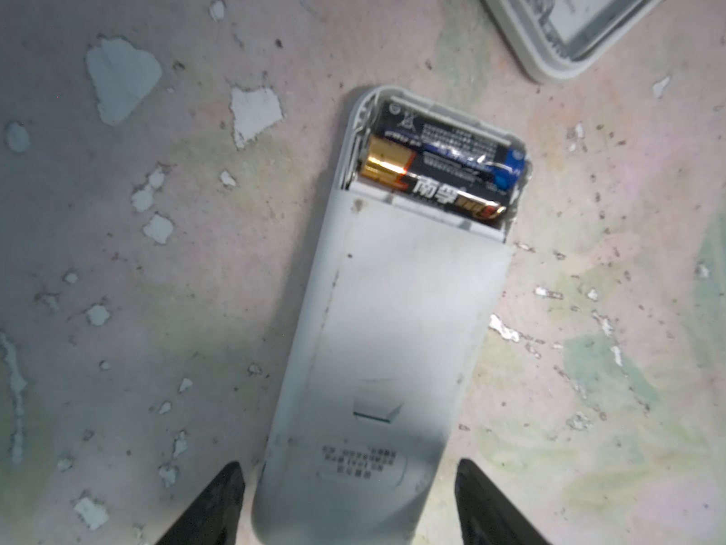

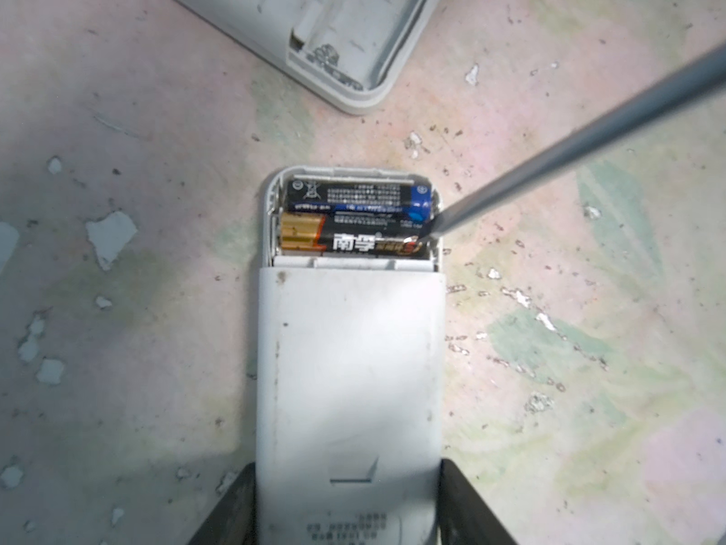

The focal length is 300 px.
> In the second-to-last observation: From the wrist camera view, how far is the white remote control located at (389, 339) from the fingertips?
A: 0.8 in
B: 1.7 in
B
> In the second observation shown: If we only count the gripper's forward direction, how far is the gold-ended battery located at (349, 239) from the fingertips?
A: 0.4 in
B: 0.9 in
B
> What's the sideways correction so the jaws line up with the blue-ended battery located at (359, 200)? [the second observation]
Right 0.2 in
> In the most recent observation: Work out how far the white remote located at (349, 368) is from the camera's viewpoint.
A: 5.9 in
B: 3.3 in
B
